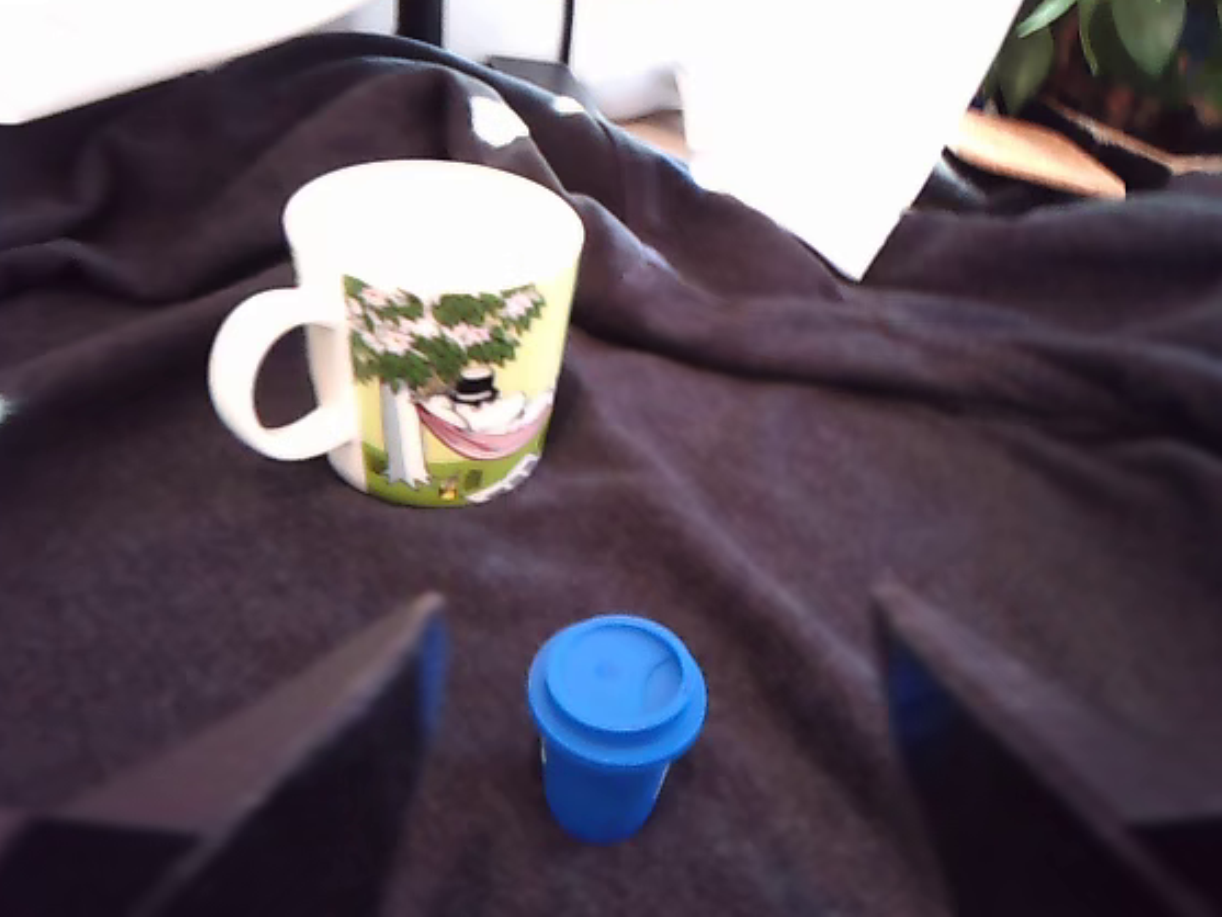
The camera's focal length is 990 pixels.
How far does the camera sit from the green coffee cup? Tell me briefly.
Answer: The depth is 256 mm.
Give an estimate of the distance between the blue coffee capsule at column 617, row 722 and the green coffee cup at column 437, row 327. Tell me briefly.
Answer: I get 114 mm.
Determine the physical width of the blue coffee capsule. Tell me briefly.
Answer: Close to 34 mm.
